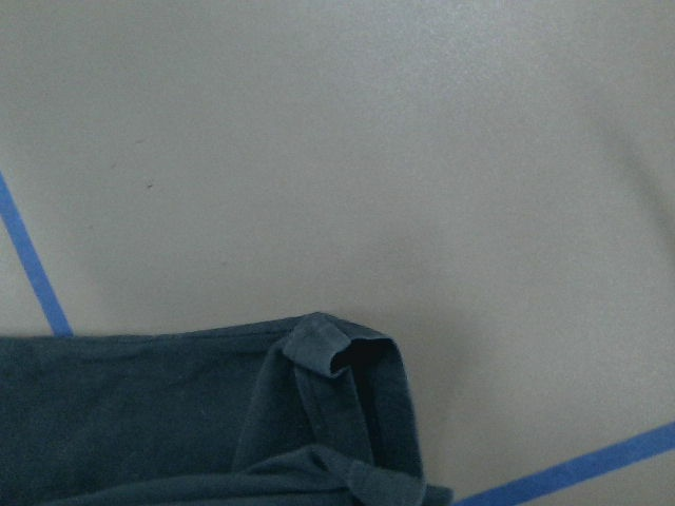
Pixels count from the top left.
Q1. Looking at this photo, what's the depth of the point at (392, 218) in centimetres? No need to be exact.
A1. Roughly 20 centimetres from the viewpoint.

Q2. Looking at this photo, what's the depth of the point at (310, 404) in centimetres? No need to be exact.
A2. Roughly 19 centimetres from the viewpoint.

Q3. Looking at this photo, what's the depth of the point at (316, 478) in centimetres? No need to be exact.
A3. Roughly 17 centimetres from the viewpoint.

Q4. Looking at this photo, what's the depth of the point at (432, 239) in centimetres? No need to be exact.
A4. Roughly 20 centimetres from the viewpoint.

